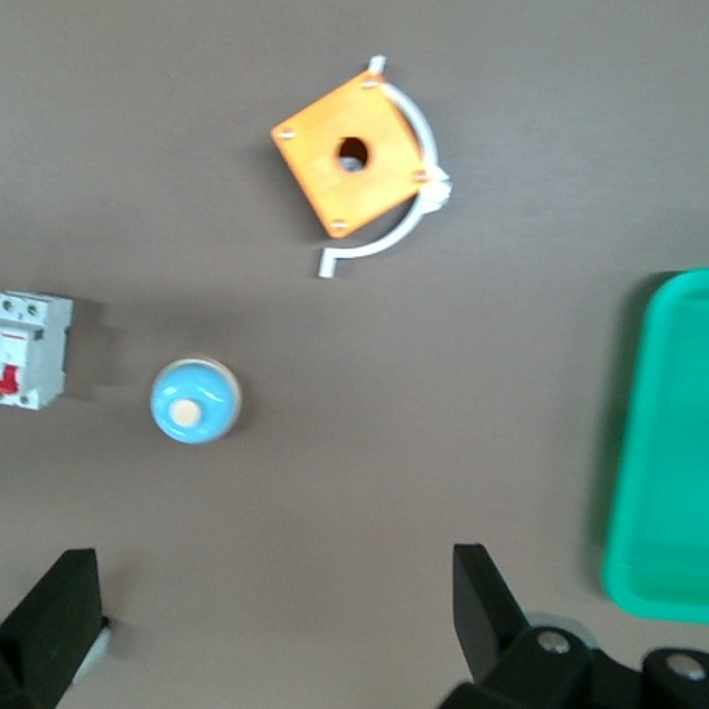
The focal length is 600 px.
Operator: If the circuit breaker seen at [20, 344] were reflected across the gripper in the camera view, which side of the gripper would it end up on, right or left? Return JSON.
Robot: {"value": "right"}
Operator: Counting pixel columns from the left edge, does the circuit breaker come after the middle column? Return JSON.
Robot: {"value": "no"}
